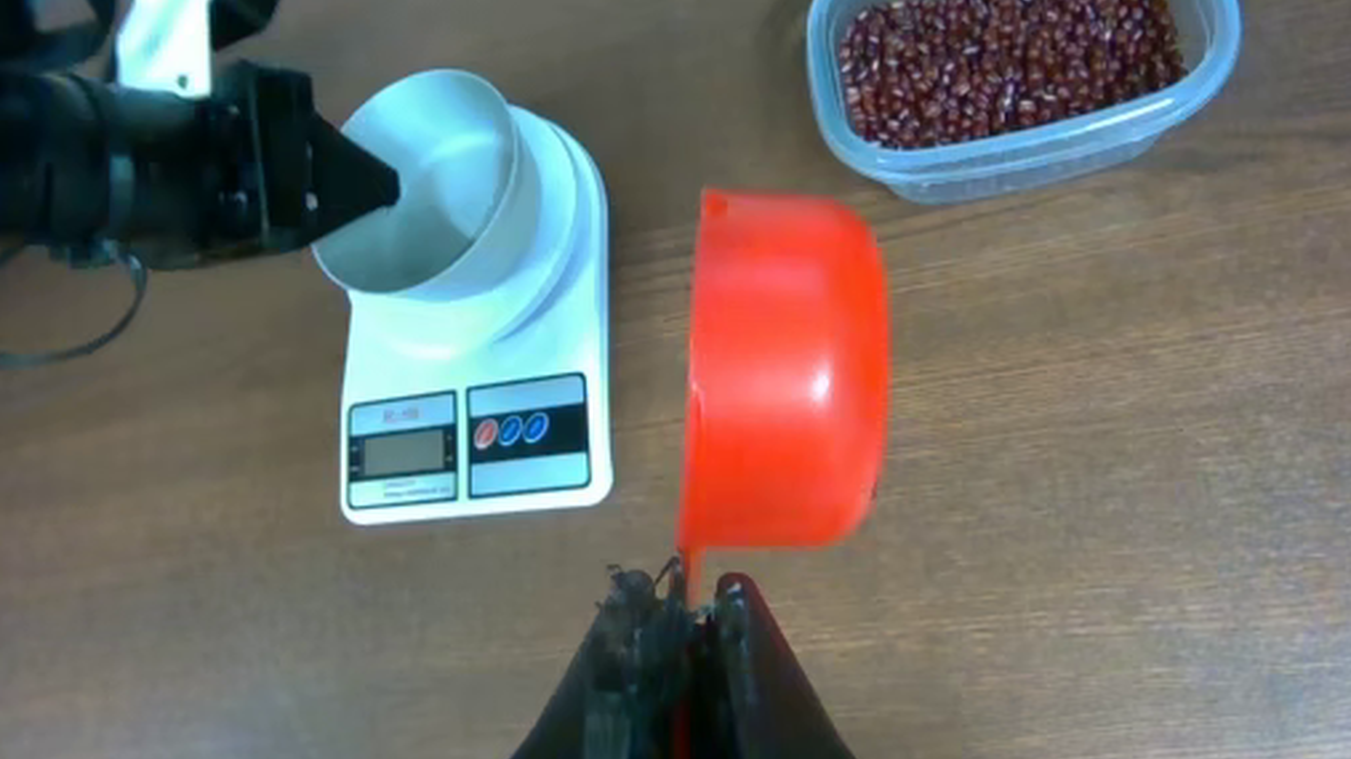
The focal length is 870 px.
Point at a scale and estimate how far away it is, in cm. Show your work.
Pixel: (467, 272)
Edges: (459, 72), (467, 514)
Size in the image = √((467 - 459)² + (514 - 72)²) = 442 px
Physical size ≈ 21.9 cm
Distance = focal length · physical size / size in the image = 870 · 21.9 / 442 = 43.1 cm
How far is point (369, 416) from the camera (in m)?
0.459
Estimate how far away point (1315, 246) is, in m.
0.350
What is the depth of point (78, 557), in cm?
52.8
